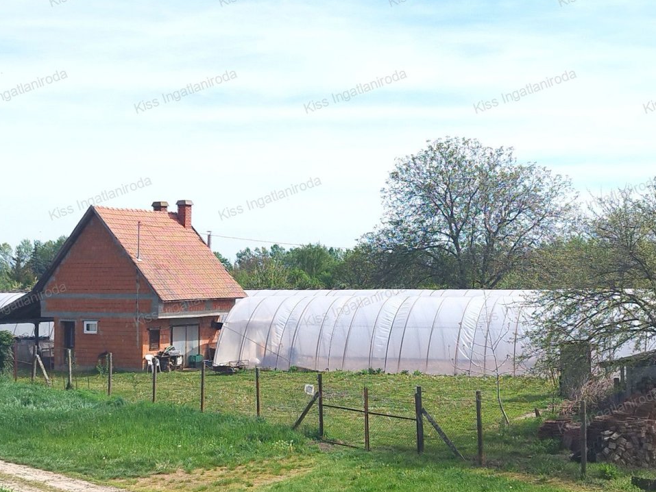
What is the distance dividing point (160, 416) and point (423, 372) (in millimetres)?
16669

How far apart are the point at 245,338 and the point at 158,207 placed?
31.6ft

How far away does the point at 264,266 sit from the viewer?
240 feet

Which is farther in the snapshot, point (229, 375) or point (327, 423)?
point (229, 375)

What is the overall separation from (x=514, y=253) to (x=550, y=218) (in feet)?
11.7

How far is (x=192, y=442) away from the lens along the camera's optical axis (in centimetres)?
1910

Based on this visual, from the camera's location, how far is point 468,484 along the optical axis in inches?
618

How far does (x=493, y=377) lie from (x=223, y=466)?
18562 mm

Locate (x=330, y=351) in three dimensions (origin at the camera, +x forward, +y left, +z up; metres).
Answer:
(37.49, -0.11, -4.53)

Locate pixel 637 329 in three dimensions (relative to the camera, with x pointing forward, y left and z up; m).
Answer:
(19.67, -6.86, -1.87)

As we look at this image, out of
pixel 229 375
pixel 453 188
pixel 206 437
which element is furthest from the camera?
pixel 453 188

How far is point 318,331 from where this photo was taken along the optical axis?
1513 inches

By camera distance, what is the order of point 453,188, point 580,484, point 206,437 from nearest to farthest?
point 580,484 → point 206,437 → point 453,188

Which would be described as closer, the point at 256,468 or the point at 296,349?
the point at 256,468

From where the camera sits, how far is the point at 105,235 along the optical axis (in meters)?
39.3

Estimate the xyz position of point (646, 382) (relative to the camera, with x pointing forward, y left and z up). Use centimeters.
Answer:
(2316, -832, -356)

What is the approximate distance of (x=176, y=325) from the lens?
39645 millimetres

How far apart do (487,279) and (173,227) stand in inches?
999

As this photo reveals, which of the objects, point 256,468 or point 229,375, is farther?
point 229,375

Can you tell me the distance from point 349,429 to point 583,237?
745 centimetres

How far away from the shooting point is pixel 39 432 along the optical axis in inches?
779

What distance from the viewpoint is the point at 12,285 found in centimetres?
7555

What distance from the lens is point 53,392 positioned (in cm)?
2535
